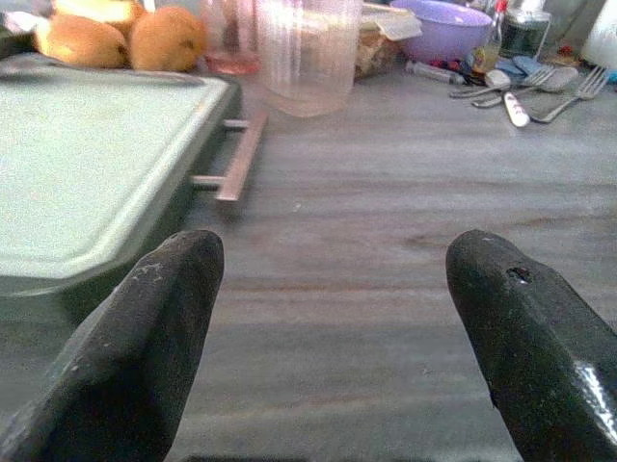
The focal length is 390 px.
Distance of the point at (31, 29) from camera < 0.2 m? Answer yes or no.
no
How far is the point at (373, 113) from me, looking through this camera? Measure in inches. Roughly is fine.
15 in
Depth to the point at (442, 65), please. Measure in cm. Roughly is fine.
49 cm
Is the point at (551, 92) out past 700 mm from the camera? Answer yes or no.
no
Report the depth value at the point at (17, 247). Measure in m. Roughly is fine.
0.16 m
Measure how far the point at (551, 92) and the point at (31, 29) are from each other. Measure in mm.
602 mm
